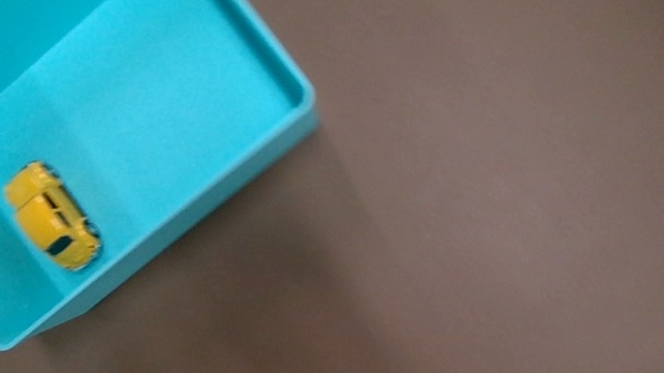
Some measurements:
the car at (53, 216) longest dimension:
10.3 cm
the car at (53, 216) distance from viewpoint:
48.0 cm
